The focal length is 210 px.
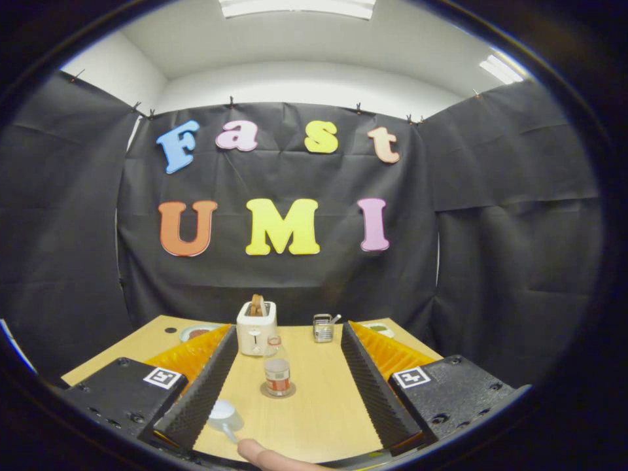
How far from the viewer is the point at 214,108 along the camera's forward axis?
100.8 centimetres

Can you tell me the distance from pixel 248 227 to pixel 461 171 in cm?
120.5

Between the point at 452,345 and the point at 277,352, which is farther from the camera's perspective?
the point at 452,345

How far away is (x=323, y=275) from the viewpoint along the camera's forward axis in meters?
1.011

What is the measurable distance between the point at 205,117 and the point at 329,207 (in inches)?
38.99

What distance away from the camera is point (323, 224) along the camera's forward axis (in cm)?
104.6

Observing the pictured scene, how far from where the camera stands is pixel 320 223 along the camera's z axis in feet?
3.428

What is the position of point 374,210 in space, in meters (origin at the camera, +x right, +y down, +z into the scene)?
(0.319, -0.152, 1.089)

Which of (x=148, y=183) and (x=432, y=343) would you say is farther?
(x=432, y=343)

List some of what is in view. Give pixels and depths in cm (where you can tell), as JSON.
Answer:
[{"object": "white toaster", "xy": [256, 328], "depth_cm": 58.5}, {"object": "wooden table", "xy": [316, 412]}, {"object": "small clear bottle", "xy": [277, 369]}, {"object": "small metal rack", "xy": [323, 329], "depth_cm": 74.0}, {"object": "white cup", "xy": [223, 415]}]

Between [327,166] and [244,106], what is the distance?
2.239 ft

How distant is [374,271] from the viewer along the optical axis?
1064 mm

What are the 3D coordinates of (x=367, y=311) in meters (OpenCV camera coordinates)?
(0.289, 0.452, 1.039)

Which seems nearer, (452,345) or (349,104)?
(452,345)

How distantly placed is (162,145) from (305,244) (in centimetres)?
109.4

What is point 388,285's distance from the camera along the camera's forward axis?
107.3 cm

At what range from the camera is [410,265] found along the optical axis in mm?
1102

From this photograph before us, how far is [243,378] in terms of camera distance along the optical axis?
0.445 meters
